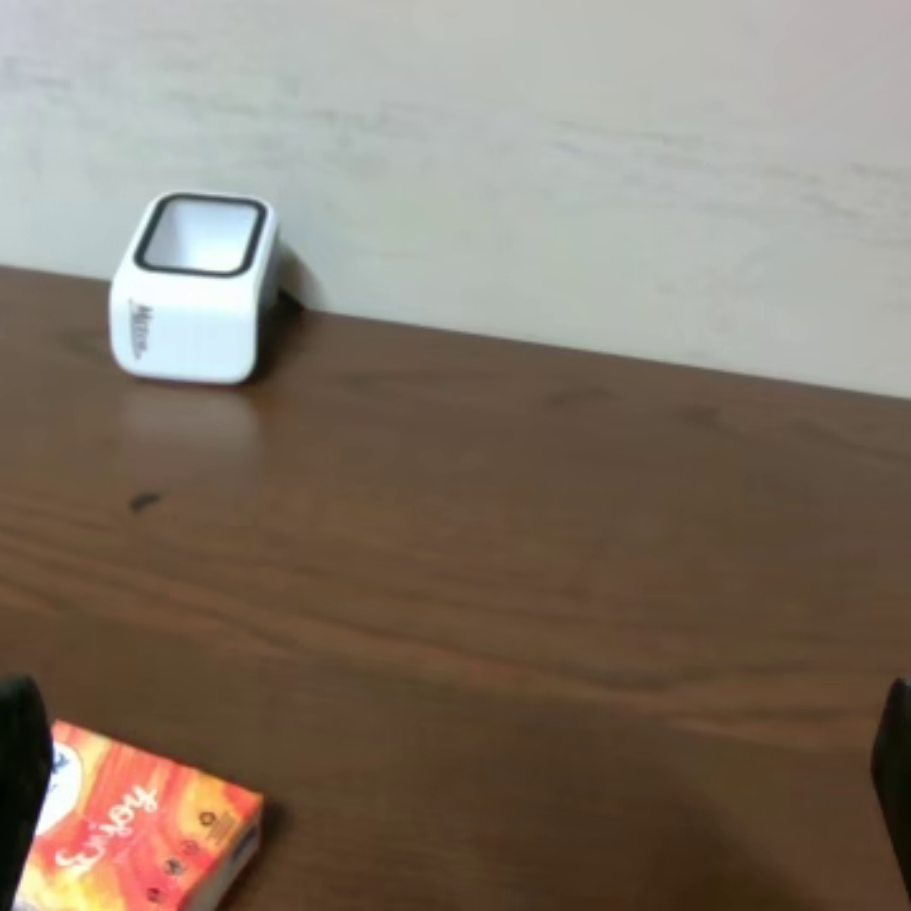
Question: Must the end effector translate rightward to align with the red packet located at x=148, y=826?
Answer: no

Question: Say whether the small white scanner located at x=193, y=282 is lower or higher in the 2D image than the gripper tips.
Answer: higher

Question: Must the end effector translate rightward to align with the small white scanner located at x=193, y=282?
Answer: no

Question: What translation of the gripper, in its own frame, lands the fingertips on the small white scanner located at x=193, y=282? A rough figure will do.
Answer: left: 16 centimetres, down: 4 centimetres, forward: 41 centimetres

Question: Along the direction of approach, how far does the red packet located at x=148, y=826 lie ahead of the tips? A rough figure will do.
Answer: about 9 centimetres

